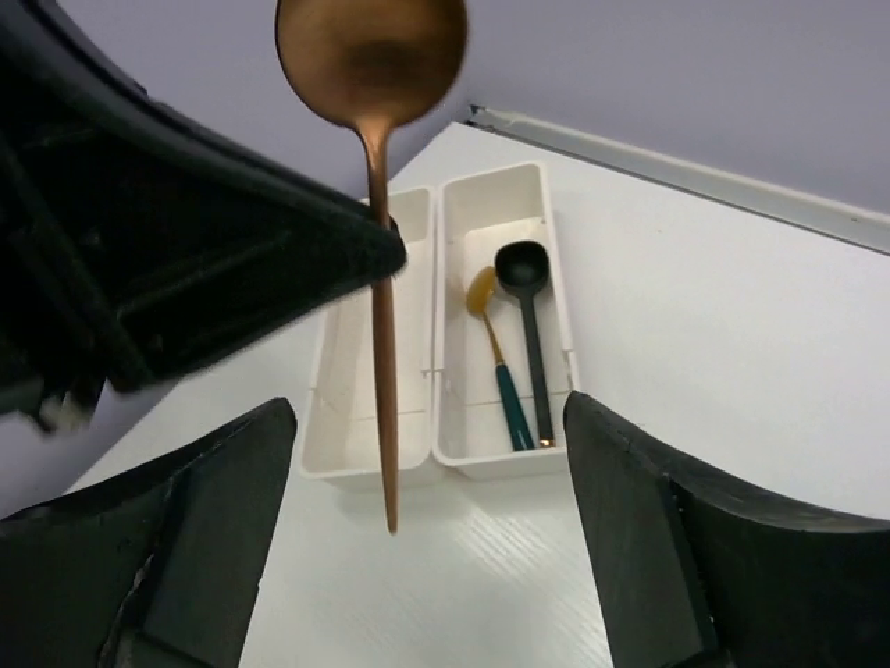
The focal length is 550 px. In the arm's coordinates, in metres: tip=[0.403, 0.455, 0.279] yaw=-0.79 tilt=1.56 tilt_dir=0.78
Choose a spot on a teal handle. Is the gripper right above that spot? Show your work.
Teal handle: at (520, 434)
Spot straight below the gripper: (555, 617)
Gap right in the picture: about -0.008 m
Gap up in the picture: about 0.116 m
Picture right, in the arm's axes = (cos(yaw), sin(yaw)) = (cos(-0.79), sin(-0.79)) = (0.704, -0.710)
Picture up, in the arm's axes = (-sin(yaw), cos(yaw)) = (0.710, 0.704)
Move = gap right * picture right + gap up * picture up = -0.008 * (0.704, -0.710) + 0.116 * (0.710, 0.704) = (0.077, 0.087) m
Target = tip + move = (0.403, 0.455) + (0.077, 0.087) = (0.480, 0.542) m
Length of the move = sqrt(0.077^2 + 0.087^2) = 0.116 m
Lined up (within 0.02 m)? 0.116 >= 0.02, so no
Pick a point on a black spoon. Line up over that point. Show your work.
Black spoon: at (520, 263)
Spot straight below the gripper: (555, 617)
Gap right in the picture: about 0.010 m (as if seen from straight overhead; perspective puts the point's pixel left of the landing spot)
Gap up in the picture: about 0.266 m
Picture right, in the arm's axes = (cos(yaw), sin(yaw)) = (cos(-0.79), sin(-0.79)) = (0.704, -0.710)
Picture up, in the arm's axes = (-sin(yaw), cos(yaw)) = (0.710, 0.704)
Move = gap right * picture right + gap up * picture up = 0.010 * (0.704, -0.710) + 0.266 * (0.710, 0.704) = (0.196, 0.180) m
Target = tip + move = (0.403, 0.455) + (0.196, 0.180) = (0.599, 0.635) m
Length of the move = sqrt(0.196^2 + 0.180^2) = 0.266 m
Lined up already (within 0.02 m)? 0.266 >= 0.02, so no
